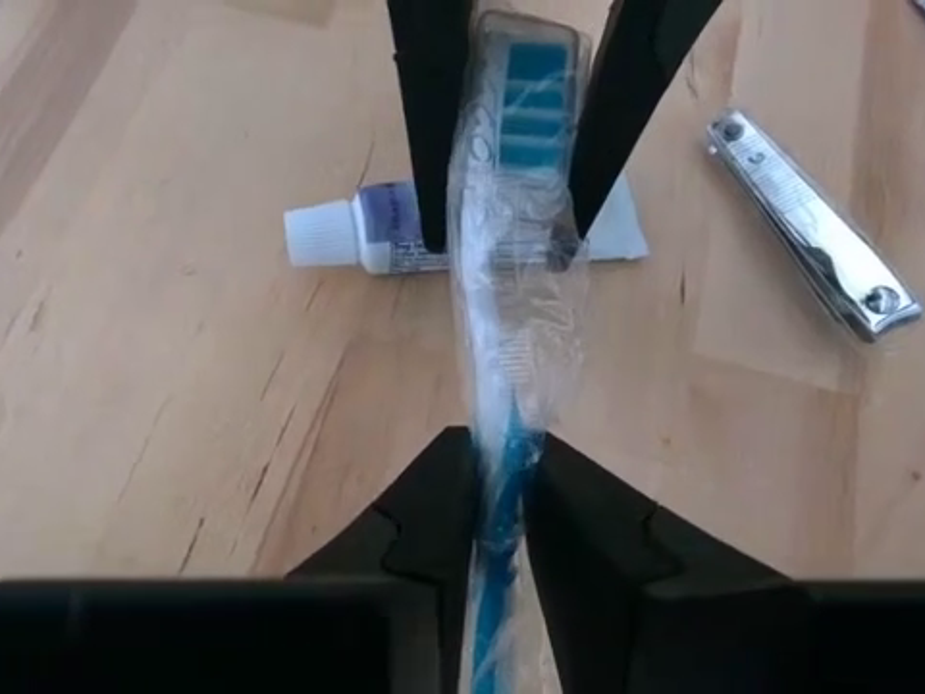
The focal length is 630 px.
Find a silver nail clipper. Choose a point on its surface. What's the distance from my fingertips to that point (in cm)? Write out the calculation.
Where the fingertips would meet: at (500, 461), depth: about 11.0 cm
Silver nail clipper: at (864, 292), depth: about 16.5 cm
Ahead = object depth - fingertip depth = 16.5 - 11.0 = 5.5 cm
Right of the fingertips: about 10.2 cm
Down from the fingertips: about -3.5 cm
Total distance = sqrt(ahead^2 + right^2 + down^2) = sqrt(5.5^2 + 10.2^2 + (-3.5)^2) = 12.1 cm
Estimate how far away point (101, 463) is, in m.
0.160
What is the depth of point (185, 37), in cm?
21.0
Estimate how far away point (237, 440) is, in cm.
16.3
